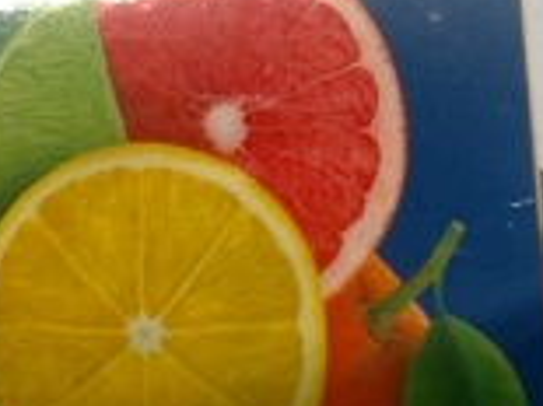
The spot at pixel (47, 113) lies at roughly 3 inches from the camera.
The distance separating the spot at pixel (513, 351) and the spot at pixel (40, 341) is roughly 2 inches.
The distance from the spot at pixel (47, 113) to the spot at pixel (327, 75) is 1 inch.
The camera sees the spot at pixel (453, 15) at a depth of 3 inches.
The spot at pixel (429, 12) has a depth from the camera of 3 inches.
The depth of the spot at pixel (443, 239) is 3 inches.
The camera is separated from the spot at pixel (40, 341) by 3 inches.
